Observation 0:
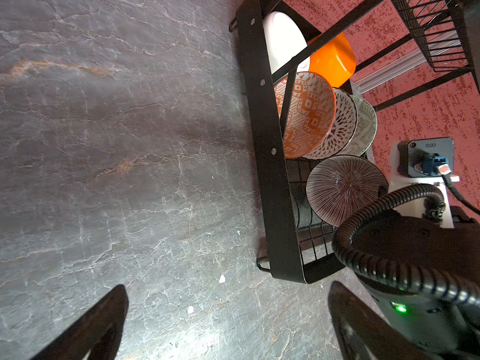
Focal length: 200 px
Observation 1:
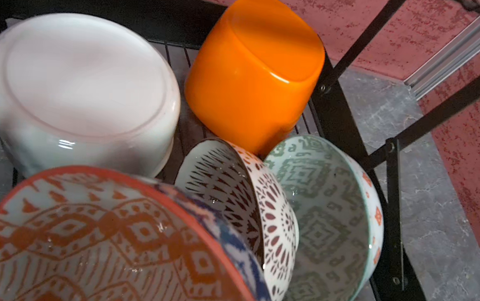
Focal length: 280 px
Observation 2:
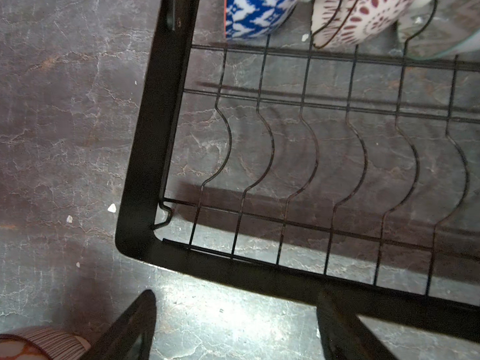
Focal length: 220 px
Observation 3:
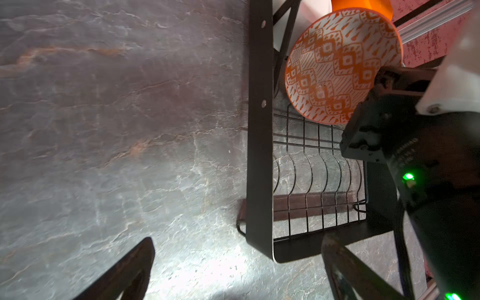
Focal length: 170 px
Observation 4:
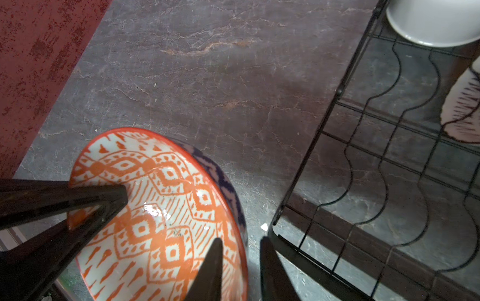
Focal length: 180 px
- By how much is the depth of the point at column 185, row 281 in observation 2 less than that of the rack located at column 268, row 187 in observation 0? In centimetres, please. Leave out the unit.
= 6.9
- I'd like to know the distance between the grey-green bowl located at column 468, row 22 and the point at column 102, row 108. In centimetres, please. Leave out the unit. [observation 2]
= 31.8
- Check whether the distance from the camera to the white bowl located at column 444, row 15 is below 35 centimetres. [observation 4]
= yes
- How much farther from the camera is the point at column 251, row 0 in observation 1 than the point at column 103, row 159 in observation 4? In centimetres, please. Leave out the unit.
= 12.4
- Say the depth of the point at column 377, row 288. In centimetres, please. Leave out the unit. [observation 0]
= 13.0
